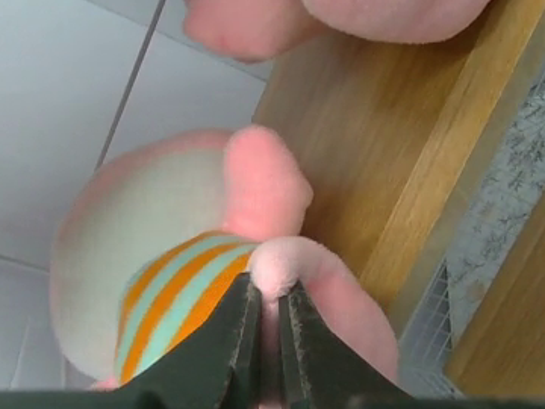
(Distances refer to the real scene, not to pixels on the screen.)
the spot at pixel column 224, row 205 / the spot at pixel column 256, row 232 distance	1.5 centimeters
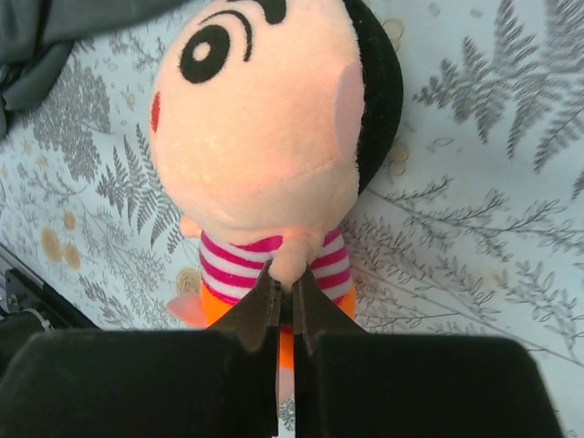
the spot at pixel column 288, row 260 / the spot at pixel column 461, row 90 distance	11.7 centimeters
